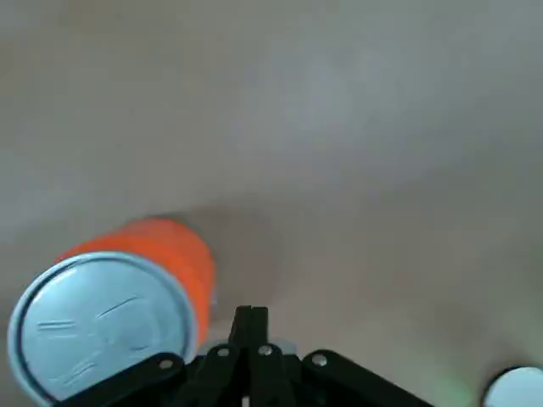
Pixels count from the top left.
* **the bin at (170, 249) depth estimate:** 36.8 centimetres
* **point (193, 303) distance from viewpoint:** 33.3 centimetres
* **estimated depth of point (21, 287):** 48.0 centimetres
* **point (92, 283) observed depth:** 31.1 centimetres
* **lens-to-point (133, 208) distance:** 48.8 centimetres
